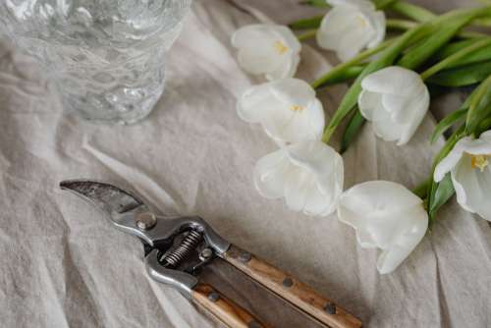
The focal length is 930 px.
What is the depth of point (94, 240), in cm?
53.0
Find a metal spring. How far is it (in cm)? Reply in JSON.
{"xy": [182, 249], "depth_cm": 51.4}
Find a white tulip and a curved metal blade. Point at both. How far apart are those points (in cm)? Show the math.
White tulip: pixel (385, 220), depth ≈ 50.5 cm
Curved metal blade: pixel (105, 197), depth ≈ 53.8 cm
Offset in the image plane ≈ 15.7 cm
Depth offset = 53.8 - 50.5 = 3.3 cm
Straight-line distance = sqrt(offset in the image plane^2 + depth offset^2) = sqrt(15.7^2 + 3.3^2) = 16.0 cm
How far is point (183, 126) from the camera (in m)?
0.60
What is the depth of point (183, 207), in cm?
55.6
